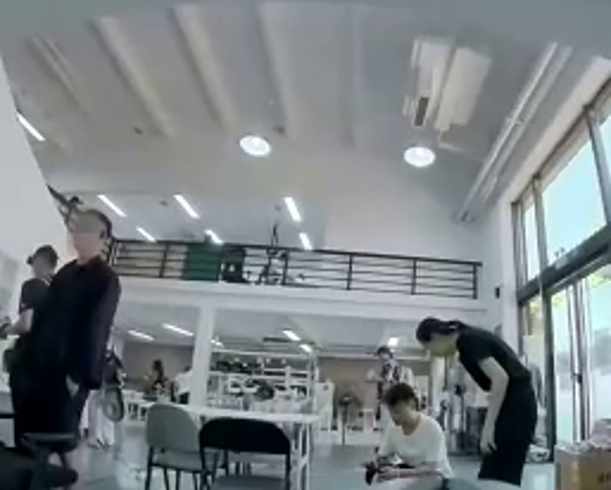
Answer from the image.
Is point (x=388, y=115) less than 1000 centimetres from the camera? Yes
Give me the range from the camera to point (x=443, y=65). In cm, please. Estimated at 448.1 centimetres.
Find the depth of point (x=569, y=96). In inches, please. Estimated at 140.8 inches.
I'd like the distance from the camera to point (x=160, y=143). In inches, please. 304.4 inches.
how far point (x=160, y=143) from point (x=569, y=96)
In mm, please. I'd say 7355 millimetres.
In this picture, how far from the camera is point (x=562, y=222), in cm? The camera is 395.6 centimetres from point (x=562, y=222).
